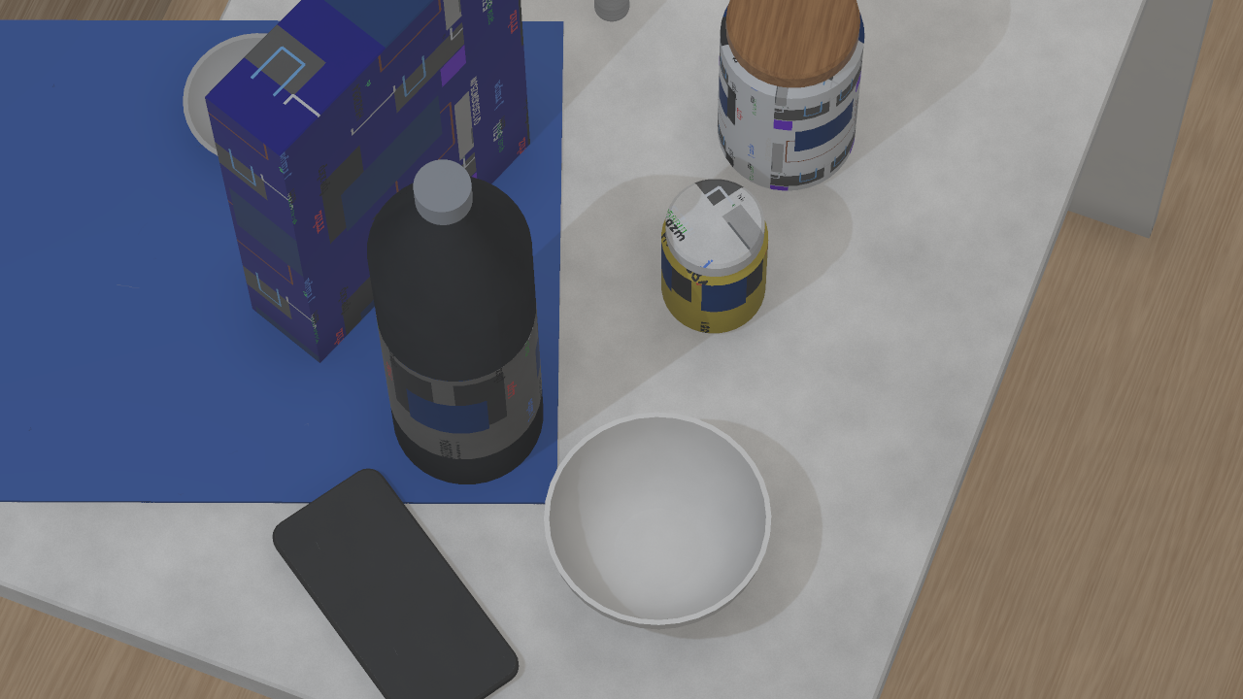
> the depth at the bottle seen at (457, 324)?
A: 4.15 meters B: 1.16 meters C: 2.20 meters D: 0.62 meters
C
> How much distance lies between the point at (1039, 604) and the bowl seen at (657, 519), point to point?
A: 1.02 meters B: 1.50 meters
A
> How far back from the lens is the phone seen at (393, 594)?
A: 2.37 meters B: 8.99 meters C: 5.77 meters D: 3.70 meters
A
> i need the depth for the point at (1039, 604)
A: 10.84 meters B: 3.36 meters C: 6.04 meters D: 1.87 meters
B
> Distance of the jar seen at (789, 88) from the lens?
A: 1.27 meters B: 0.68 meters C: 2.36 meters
C
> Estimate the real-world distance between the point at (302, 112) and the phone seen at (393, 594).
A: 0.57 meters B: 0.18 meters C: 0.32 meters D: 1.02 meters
C
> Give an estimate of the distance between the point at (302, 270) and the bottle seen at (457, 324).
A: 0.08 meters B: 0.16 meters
B
